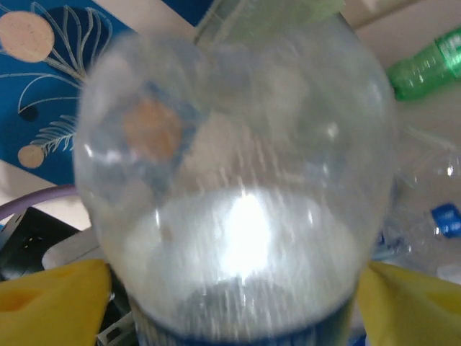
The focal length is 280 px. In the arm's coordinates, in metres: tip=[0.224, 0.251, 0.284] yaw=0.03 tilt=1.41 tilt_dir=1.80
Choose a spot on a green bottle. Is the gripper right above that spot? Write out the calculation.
Green bottle: pixel (415, 76)
Going straight down, the gripper lands: below the image
Offset right in the image ≈ 0.108 m
Offset up in the image ≈ 0.324 m
Image right, in the arm's axes = (cos(yaw), sin(yaw)) = (cos(0.03), sin(0.03)) = (1.000, 0.030)
Image up, in the arm's axes = (-sin(yaw), cos(yaw)) = (-0.030, 1.000)
Move = offset right × image right + offset up × image up = 0.108 × (1.000, 0.030) + 0.324 × (-0.030, 1.000) = (0.098, 0.327) m
New position = tip + move = (0.224, 0.251) + (0.098, 0.327) = (0.322, 0.578) m
Distance to move = √(0.098² + 0.327²) = 0.341 m
Lined up (within 0.02 m)? 0.341 ≥ 0.02, so no
